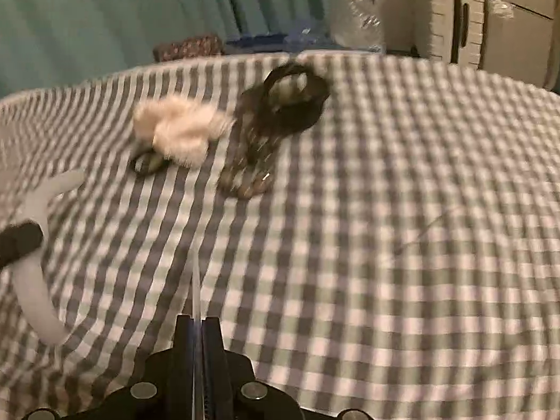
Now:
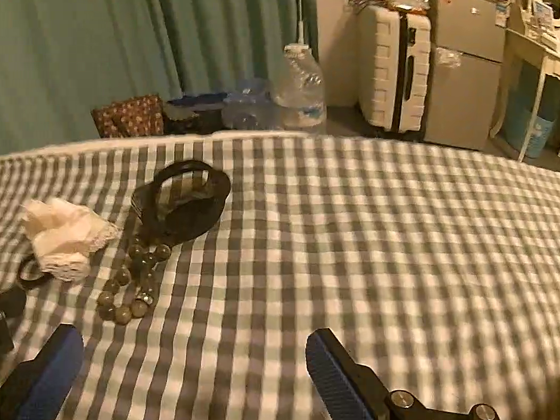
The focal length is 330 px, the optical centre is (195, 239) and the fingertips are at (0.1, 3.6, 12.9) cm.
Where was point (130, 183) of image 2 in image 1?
[231, 90]
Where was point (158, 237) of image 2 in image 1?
[270, 129]
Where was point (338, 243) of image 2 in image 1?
[424, 140]
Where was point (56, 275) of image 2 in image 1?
[177, 161]
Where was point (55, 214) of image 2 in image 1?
[172, 108]
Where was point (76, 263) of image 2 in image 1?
[197, 149]
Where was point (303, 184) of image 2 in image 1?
[389, 93]
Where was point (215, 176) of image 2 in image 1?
[315, 81]
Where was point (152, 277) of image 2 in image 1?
[268, 162]
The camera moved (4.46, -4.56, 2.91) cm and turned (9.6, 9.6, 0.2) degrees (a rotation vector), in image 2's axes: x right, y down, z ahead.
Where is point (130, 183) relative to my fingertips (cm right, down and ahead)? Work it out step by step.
Same point in image 1: (231, 90)
Lens distortion: too large to triangulate
Depth ~ 31.3 cm
Right of the camera ~ -6.3 cm
Down from the camera ~ -5.4 cm
From the fingertips = (right, down, depth) - fingertips = (-6.3, -5.4, 31.3) - (0.1, 3.6, 12.9) = (-6.4, -9.0, 18.4) cm
Between the fingers? no
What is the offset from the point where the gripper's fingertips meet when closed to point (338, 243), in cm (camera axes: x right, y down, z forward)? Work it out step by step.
Same point in image 1: (424, 140)
Lens distortion: too large to triangulate
Depth ~ 22.2 cm
Right of the camera ~ 10.3 cm
Down from the camera ~ 0.3 cm
From the fingertips = (right, down, depth) - fingertips = (10.3, 0.3, 22.2) - (0.1, 3.6, 12.9) = (10.2, -3.3, 9.3) cm
Between the fingers? no
